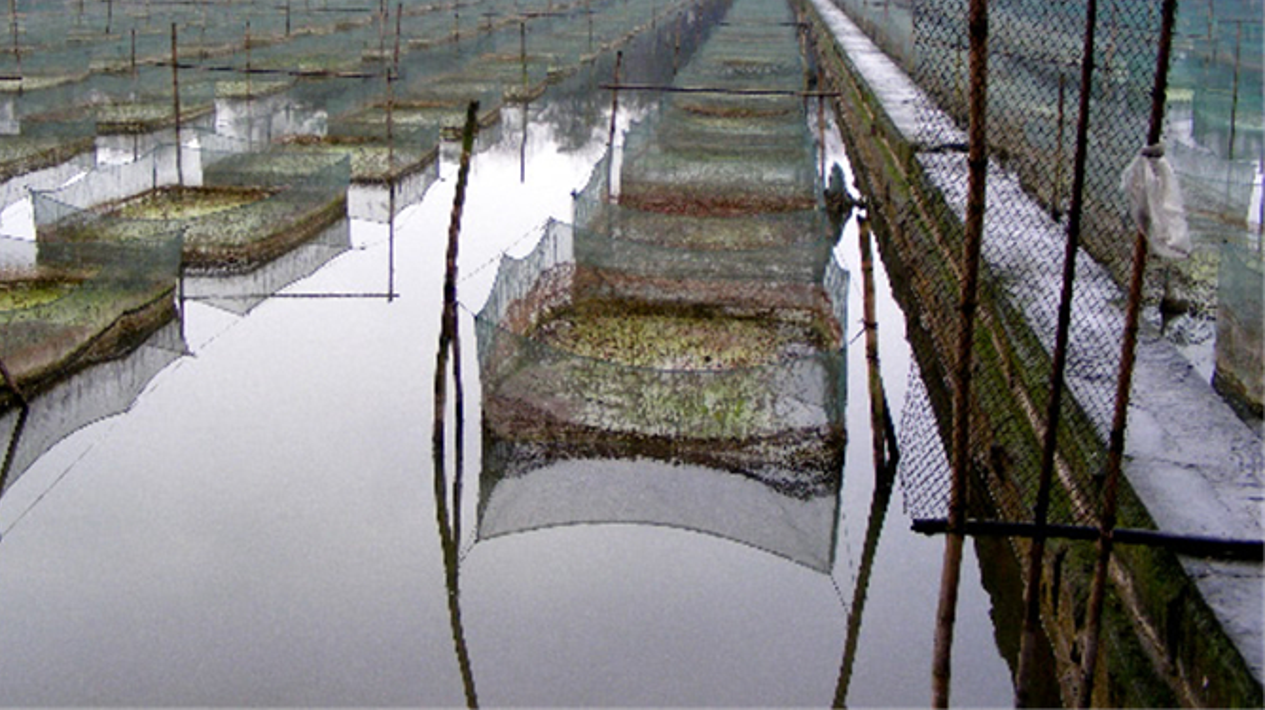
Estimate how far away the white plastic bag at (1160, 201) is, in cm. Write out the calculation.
Edges: (1143, 147), (1179, 260)
True size: about 40.1 cm
Size in pixels = sqrt((1179 - 1143)^2 + (260 - 147)^2) = 119 px
Focal length: about 1420 px
Depth = focal length * true size / size in pixels = 1420 * 40.1 / 119 = 478.5 cm
